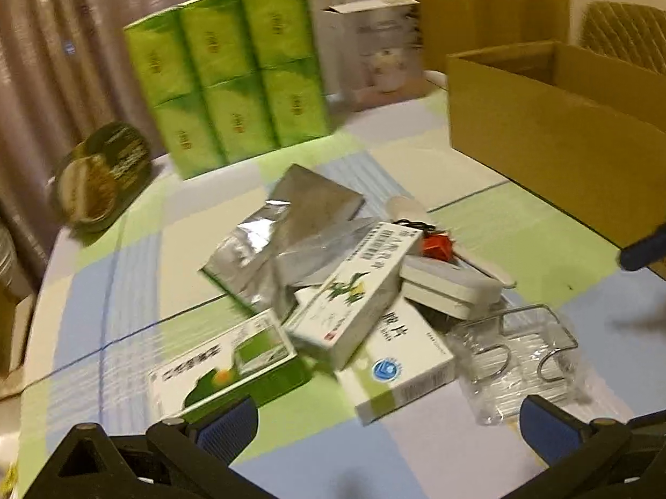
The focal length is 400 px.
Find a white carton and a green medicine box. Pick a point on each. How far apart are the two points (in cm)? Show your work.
White carton: pixel (345, 309), depth: about 25.2 cm
Green medicine box: pixel (154, 40), depth: about 36.6 cm
Offset across the image: about 43.6 cm
Depth offset = 36.6 - 25.2 = 11.4 cm
Straight-line distance = sqrt(offset across the image^2 + depth offset^2) = sqrt(43.6^2 + 11.4^2) = 45.1 cm
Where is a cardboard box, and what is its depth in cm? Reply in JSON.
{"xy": [605, 137], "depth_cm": 28.3}
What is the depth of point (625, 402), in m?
0.232
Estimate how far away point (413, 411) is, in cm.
25.1
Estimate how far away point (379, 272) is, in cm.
27.3
